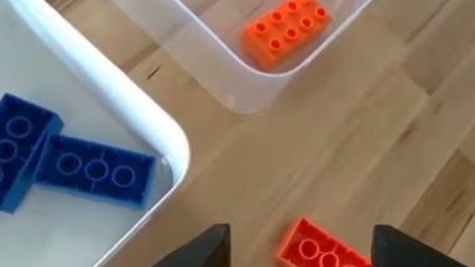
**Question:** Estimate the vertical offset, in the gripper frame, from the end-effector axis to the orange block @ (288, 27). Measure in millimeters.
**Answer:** 57 millimeters up

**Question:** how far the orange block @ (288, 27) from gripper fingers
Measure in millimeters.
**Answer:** 224 millimeters

